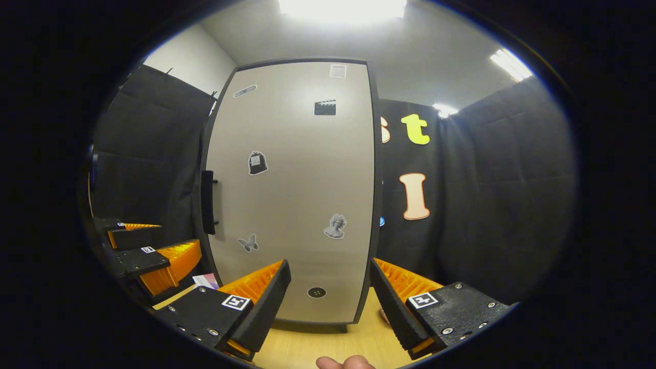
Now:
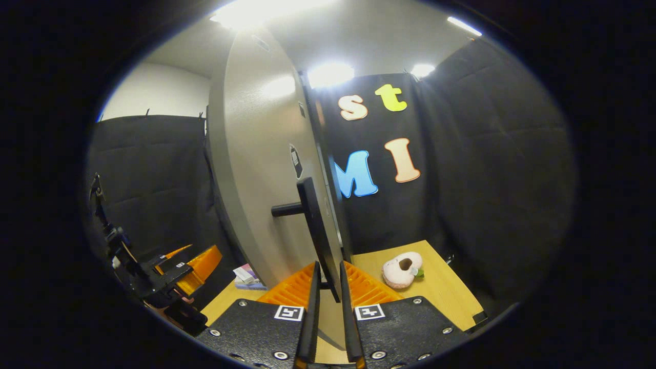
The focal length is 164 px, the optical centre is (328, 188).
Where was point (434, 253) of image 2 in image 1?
hidden
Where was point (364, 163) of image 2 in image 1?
hidden
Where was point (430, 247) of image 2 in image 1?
hidden
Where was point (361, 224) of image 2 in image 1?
hidden
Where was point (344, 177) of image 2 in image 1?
hidden
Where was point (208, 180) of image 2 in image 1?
[190, 163]
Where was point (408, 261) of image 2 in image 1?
hidden
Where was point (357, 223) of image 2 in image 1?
hidden
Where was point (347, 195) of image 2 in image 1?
hidden
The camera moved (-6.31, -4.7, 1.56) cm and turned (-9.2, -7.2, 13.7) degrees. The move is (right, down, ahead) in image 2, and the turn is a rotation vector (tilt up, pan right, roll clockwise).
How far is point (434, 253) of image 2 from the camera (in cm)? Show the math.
Same point in image 1: hidden, so can't triangulate
Depth by eye ≈ 67.8 cm
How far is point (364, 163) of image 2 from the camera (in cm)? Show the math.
Same point in image 1: hidden, so can't triangulate
Depth by eye ≈ 94.0 cm
